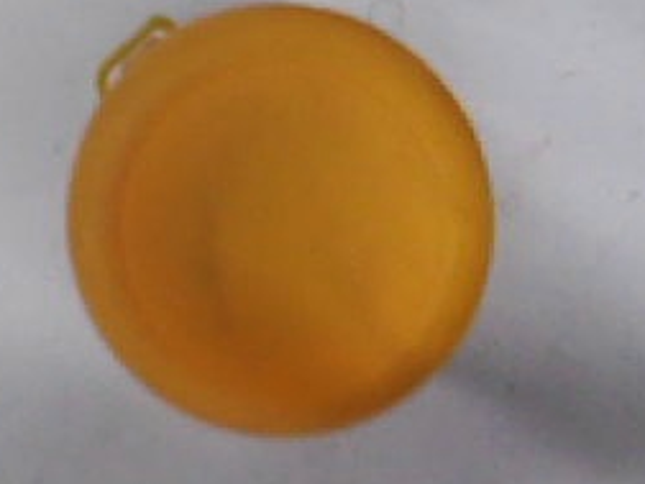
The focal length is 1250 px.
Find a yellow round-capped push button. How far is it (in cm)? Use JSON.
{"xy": [282, 229], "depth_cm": 11.0}
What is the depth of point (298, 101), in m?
0.11
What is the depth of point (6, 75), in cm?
17.9
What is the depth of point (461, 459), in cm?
19.2
